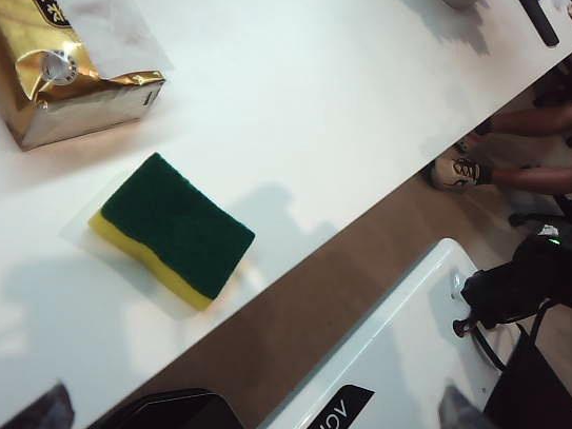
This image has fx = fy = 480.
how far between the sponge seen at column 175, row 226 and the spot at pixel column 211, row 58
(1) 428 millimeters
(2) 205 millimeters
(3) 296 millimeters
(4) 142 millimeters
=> 2
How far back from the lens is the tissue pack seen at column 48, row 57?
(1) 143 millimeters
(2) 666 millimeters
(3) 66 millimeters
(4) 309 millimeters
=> 4
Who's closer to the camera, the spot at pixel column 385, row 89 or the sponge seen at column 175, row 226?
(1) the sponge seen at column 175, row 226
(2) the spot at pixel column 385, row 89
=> 1
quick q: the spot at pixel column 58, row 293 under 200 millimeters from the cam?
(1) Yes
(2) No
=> 2
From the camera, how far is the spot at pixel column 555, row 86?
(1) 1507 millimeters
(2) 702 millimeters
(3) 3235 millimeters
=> 3
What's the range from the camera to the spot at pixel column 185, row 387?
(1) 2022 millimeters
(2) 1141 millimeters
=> 2
